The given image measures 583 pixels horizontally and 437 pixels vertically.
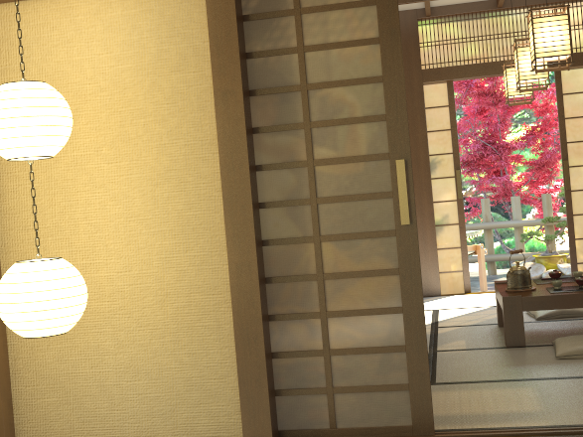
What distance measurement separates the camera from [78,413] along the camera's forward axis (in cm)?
429

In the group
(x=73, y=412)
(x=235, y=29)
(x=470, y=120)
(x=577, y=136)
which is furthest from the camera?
(x=470, y=120)

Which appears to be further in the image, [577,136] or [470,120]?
[470,120]

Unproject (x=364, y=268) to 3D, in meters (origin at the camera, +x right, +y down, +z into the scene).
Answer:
(0.35, 0.24, 4.15)

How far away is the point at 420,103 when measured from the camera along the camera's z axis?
9.13m

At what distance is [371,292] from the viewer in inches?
163

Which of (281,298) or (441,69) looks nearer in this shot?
(281,298)

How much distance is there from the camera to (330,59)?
4139mm

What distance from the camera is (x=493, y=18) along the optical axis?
906 cm

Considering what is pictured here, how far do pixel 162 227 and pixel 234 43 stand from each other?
93 centimetres

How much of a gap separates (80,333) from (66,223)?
53cm

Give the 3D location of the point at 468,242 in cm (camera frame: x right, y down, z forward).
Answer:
(307, 42, 1535)

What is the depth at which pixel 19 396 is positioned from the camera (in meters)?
4.33

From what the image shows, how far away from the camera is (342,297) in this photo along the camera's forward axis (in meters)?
4.17

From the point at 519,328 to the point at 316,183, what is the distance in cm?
255

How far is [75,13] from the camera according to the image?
4208 millimetres

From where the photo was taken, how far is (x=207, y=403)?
4172 mm

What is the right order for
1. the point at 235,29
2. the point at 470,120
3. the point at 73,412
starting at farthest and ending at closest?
the point at 470,120 > the point at 73,412 > the point at 235,29

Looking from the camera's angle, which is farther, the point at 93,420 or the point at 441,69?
the point at 441,69

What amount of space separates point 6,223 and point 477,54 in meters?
6.08

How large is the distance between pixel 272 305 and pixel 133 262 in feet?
2.28

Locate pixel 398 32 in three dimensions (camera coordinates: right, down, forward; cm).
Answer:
(50, -86, 407)

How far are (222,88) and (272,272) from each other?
2.96 feet
